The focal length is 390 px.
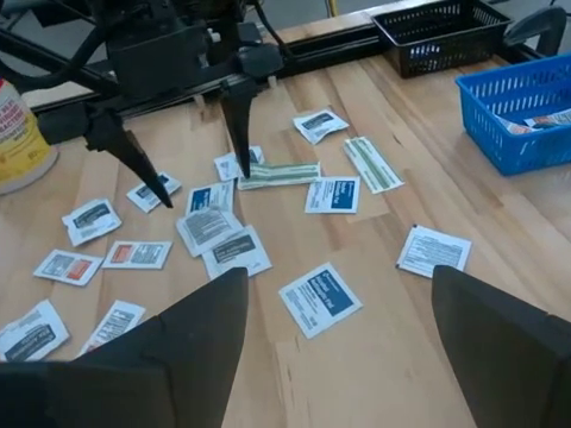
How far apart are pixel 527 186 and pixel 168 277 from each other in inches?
13.31

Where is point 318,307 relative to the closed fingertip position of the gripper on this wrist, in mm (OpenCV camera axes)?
(9, 54, 190)

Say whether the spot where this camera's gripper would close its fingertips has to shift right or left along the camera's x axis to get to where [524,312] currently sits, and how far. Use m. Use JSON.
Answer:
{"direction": "right", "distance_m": 0.030}

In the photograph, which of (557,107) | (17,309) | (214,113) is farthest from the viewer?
(214,113)

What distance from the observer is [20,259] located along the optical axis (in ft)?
1.298

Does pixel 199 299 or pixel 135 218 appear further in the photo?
pixel 135 218

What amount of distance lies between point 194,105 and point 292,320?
37.7 cm

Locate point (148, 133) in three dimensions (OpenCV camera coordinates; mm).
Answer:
(-182, -107, 523)

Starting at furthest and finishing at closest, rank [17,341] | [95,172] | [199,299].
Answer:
[95,172] > [17,341] > [199,299]

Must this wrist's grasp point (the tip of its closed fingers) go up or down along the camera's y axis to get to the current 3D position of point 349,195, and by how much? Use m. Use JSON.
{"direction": "up", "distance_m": 0.037}

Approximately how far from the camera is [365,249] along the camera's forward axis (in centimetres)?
32.8

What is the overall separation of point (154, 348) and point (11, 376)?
27 mm

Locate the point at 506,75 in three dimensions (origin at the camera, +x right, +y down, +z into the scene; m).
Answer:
(0.231, -0.145, 0.387)

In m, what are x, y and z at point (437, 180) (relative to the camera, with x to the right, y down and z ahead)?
(0.149, -0.033, 0.370)

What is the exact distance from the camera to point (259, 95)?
0.541 metres

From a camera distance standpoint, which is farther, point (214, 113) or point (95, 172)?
point (214, 113)

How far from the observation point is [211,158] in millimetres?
457

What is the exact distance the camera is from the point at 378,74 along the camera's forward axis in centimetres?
52.9

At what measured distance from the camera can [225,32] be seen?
516 mm

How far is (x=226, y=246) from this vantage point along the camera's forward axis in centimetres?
35.6

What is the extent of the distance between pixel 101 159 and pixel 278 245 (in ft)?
0.943

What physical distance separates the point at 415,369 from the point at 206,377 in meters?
0.220

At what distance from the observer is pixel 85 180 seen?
1.551 feet

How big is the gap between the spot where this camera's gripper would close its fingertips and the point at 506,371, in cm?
4.7

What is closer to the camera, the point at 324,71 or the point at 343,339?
the point at 343,339

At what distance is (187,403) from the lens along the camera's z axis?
0.213 feet

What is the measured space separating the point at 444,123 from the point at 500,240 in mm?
175
